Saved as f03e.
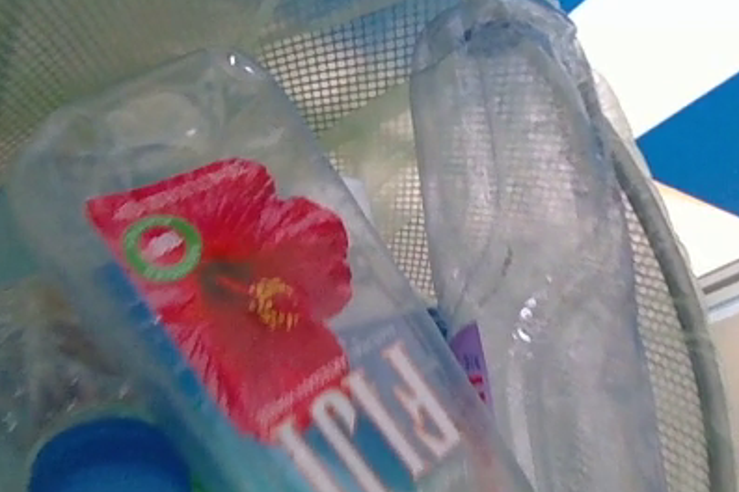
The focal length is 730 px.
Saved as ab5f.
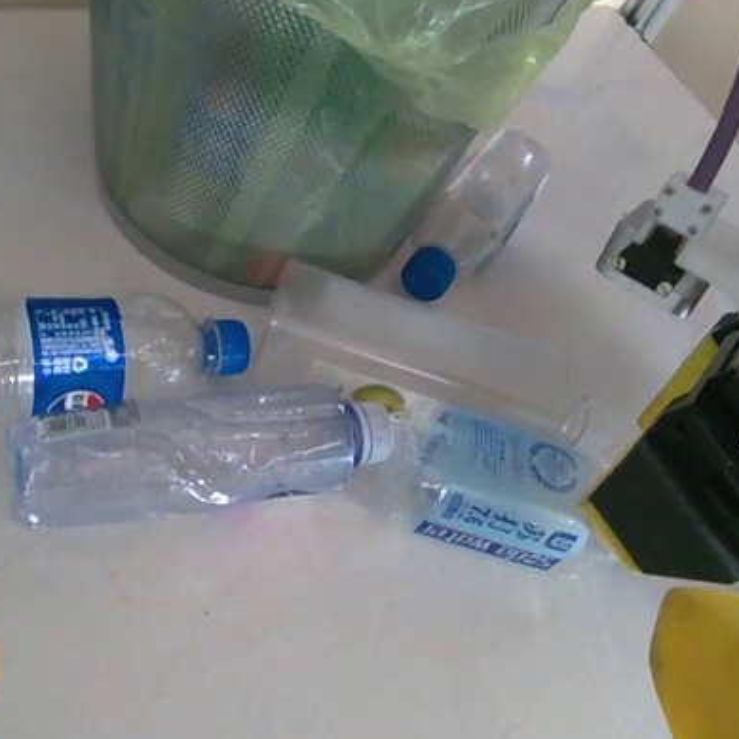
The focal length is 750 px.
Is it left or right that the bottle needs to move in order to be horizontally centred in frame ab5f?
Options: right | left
right
